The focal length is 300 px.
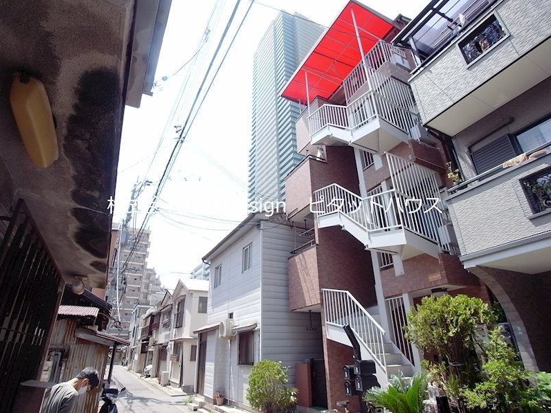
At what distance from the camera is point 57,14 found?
130 cm

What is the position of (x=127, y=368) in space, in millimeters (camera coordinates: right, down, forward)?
(-20709, 22718, 42366)

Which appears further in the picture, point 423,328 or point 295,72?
point 295,72

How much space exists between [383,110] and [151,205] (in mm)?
7801

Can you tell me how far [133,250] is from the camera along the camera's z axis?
1430 centimetres

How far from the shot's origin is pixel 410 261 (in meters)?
7.80

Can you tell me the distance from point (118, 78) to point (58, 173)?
100cm

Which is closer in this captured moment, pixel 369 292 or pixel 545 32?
pixel 545 32

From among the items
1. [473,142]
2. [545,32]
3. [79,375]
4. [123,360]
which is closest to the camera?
[79,375]

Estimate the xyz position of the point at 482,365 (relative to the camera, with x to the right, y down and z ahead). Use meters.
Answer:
(3.21, 2.46, 4.68)

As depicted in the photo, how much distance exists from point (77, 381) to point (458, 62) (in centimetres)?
888

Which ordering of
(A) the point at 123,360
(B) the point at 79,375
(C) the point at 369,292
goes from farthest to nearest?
(A) the point at 123,360 > (C) the point at 369,292 > (B) the point at 79,375

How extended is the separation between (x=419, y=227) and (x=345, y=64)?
7.87 meters

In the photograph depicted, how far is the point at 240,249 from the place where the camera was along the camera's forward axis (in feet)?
42.3

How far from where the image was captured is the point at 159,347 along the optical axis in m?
25.7

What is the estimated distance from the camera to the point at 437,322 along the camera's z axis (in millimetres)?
5074

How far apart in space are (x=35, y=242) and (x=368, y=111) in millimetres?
8959

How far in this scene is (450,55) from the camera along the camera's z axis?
22.7ft

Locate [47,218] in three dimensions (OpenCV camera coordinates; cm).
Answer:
(-205, 11, 272)

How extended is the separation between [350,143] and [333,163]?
5.65 ft

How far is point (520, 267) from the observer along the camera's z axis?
18.6 ft

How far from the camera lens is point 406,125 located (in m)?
9.50

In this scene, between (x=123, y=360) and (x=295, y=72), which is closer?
(x=295, y=72)
